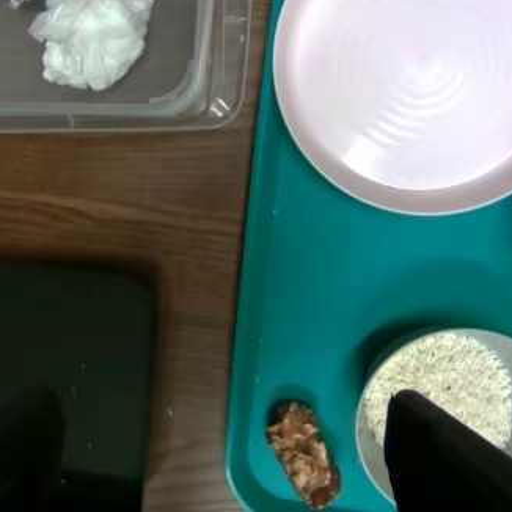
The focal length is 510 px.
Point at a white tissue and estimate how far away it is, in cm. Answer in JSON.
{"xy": [95, 30], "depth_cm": 30.0}
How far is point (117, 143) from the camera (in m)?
0.345
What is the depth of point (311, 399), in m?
0.347
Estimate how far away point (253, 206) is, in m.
0.332
